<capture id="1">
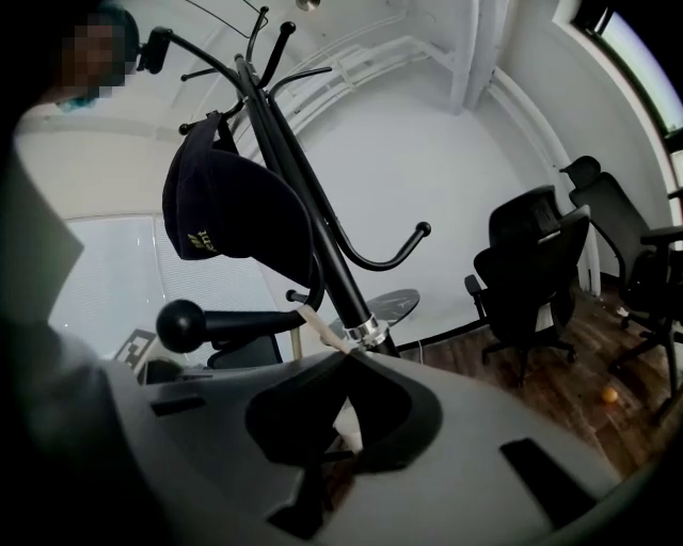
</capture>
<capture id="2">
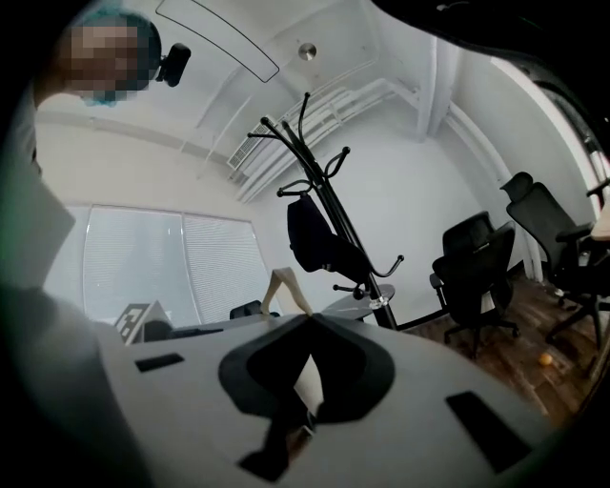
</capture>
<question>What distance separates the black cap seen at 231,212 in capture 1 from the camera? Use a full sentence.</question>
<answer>From where the picture was taken, the black cap seen at 231,212 in capture 1 is about 0.11 meters away.</answer>
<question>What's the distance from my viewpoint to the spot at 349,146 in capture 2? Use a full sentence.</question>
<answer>From the lens, the spot at 349,146 in capture 2 is about 1.78 meters away.</answer>
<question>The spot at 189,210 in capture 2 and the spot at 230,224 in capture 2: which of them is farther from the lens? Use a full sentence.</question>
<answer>Of the spot at 189,210 in capture 2 and the spot at 230,224 in capture 2, the more distant from the viewpoint is the spot at 230,224 in capture 2.</answer>
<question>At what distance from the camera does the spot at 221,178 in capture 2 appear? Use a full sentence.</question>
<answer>The picture puts the spot at 221,178 in capture 2 at a depth of 2.19 meters.</answer>
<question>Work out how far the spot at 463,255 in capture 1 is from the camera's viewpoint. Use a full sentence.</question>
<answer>The spot at 463,255 in capture 1 lies at roughly 1.22 meters from the camera.</answer>
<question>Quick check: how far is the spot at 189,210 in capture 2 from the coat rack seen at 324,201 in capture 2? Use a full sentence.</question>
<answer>From the spot at 189,210 in capture 2 to the coat rack seen at 324,201 in capture 2 it is 1.97 meters.</answer>
